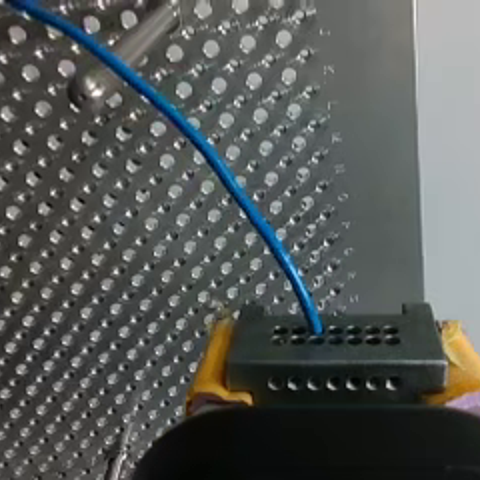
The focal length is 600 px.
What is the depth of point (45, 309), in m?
0.41
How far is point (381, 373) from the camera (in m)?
0.11
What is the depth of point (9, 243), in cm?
38.4
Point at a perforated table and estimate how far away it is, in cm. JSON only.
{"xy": [47, 301], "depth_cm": 40.8}
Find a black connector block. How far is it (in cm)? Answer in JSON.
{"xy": [339, 351], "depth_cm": 11.4}
